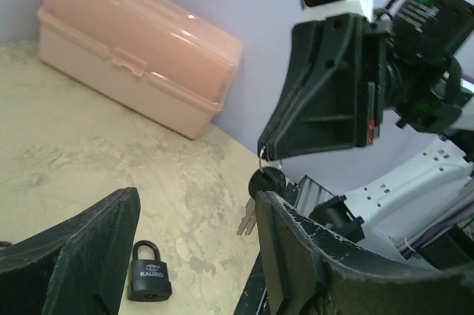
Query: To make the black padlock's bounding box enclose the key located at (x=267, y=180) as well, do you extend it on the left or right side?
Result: right
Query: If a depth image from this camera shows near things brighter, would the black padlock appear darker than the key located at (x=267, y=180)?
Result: yes
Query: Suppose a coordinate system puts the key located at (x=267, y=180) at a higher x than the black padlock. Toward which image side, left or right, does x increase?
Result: right
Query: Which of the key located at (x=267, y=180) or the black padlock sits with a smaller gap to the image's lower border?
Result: the black padlock
